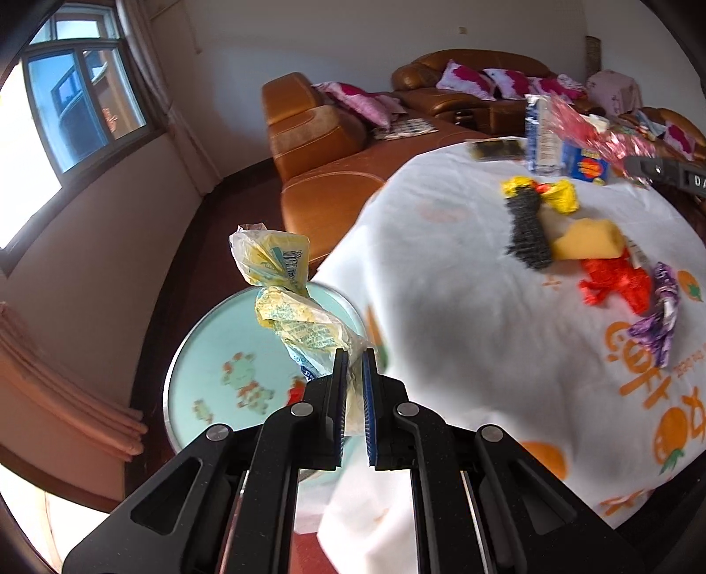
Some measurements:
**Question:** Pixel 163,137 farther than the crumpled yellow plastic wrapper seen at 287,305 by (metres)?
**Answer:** 1.408

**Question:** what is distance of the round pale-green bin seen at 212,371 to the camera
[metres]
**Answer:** 0.294

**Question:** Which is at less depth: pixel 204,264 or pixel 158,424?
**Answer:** pixel 158,424

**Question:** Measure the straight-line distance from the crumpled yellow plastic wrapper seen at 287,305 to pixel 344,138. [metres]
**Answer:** 1.155

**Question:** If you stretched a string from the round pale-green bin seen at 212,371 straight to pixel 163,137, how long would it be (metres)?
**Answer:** 2.268

